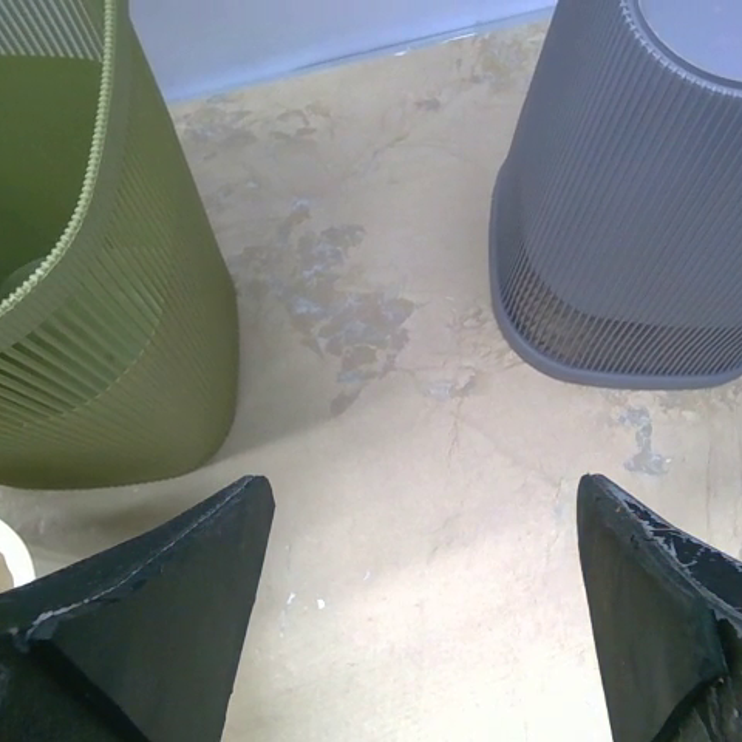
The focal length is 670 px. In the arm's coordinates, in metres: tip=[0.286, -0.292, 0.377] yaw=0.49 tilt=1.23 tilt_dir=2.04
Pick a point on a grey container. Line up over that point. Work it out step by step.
Grey container: at (708, 176)
Spot straight below the gripper: (412, 598)
Offset right in the picture ≈ 0.135 m
Offset up in the picture ≈ 0.179 m
Picture right, in the arm's axes = (cos(yaw), sin(yaw)) = (cos(0.49), sin(0.49)) = (0.882, 0.471)
Picture up, in the arm's axes = (-sin(yaw), cos(yaw)) = (-0.471, 0.882)
Move = offset right × picture right + offset up × picture up = 0.135 × (0.882, 0.471) + 0.179 × (-0.471, 0.882) = (0.035, 0.221) m
Target = tip + move = (0.286, -0.292) + (0.035, 0.221) = (0.321, -0.071) m
Distance to move = √(0.035² + 0.221²) = 0.224 m
Lined up before moving (within 0.02 m)? 0.224 ≥ 0.02, so no
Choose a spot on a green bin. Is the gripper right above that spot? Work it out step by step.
Green bin: at (16, 302)
Spot straight below the gripper: (412, 598)
Offset right in the picture ≈ -0.139 m
Offset up in the picture ≈ 0.074 m
Picture right, in the arm's axes = (cos(yaw), sin(yaw)) = (cos(0.49), sin(0.49)) = (0.882, 0.471)
Picture up, in the arm's axes = (-sin(yaw), cos(yaw)) = (-0.471, 0.882)
Move = offset right × picture right + offset up × picture up = -0.139 × (0.882, 0.471) + 0.074 × (-0.471, 0.882) = (-0.157, 0.000) m
Target = tip + move = (0.286, -0.292) + (-0.157, 0.000) = (0.129, -0.292) m
Distance to move = √((-0.157)² + 0.000²) = 0.157 m
Lined up (within 0.02 m)? 0.157 ≥ 0.02, so no
